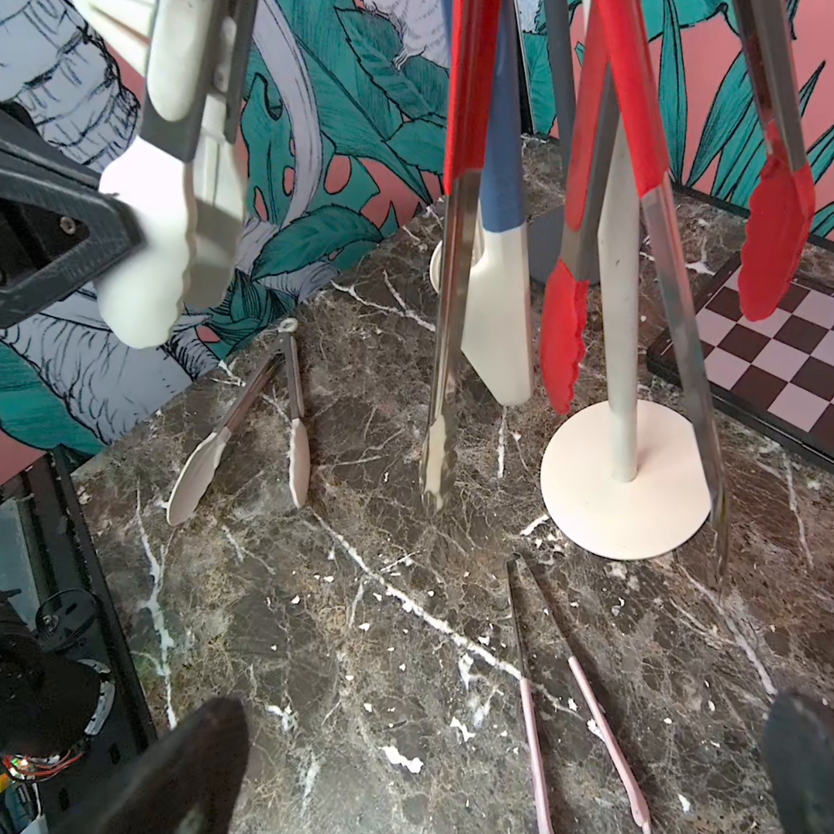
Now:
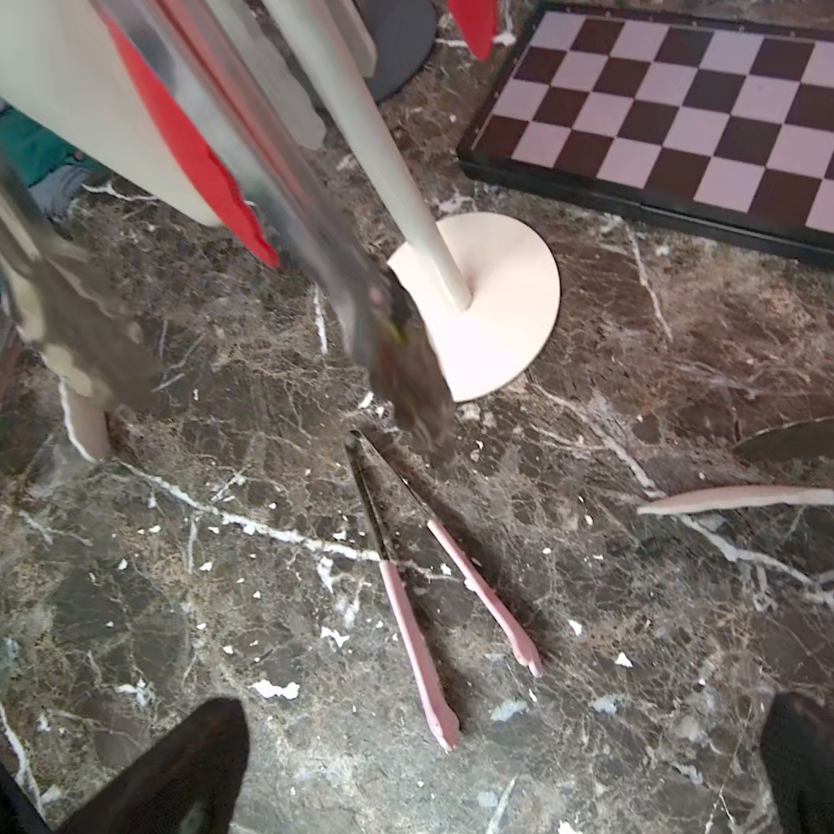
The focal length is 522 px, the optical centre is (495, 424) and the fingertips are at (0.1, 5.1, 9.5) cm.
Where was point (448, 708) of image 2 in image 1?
out of view
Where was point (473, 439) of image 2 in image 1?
[616, 595]
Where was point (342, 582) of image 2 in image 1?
[477, 682]
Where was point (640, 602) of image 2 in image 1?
[749, 802]
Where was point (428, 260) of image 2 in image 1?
[617, 429]
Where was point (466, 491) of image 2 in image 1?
[603, 639]
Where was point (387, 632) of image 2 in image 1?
[510, 743]
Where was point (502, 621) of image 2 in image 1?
[623, 774]
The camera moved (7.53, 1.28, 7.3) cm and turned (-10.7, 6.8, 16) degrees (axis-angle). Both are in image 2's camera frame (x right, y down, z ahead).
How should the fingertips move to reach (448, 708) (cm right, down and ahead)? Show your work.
Match in image 1: out of view, so can't triangulate
Depth ~ 27.9 cm
Right of the camera ~ -2.5 cm
Down from the camera ~ 14.2 cm
Offset = (right, down, depth) - fingertips = (-2.5, 14.2, 27.9) - (0.1, 5.1, 9.5) = (-2.6, 9.1, 18.4) cm
Between the fingers? no
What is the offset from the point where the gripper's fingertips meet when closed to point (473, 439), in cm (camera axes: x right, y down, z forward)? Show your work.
Match in image 1: (616, 595)
Lens distortion: small
Without the rotation = (616, 595) rotated by (10.7, -6.8, -16) degrees = (576, 462)
Disparity in x = 576 - 473 = 103 px
Pixels from centre = 576 - 495 = 81 px
Depth = (focal length * move right - pixels from centre * move ahead) / disparity = (522 * 7.53 - 81 * 7.3) / 103 = (3930.66 - 591.3) / 103 = 3339.36 / 103 = 32.4 cm
Right of the camera = (x - centre x) * depth / focal length = (473 - 495) * 32.4 / 522 = -1.4 cm
Down from the camera = (y - centre y) * depth / focal length = (439 - 424) * 32.4 / 522 = 0.9 cm
Offset = (right, down, depth) - fingertips = (-1.4, 0.9, 32.4) - (0.1, 5.1, 9.5) = (-1.5, -4.2, 22.9) cm
Between the fingers? no
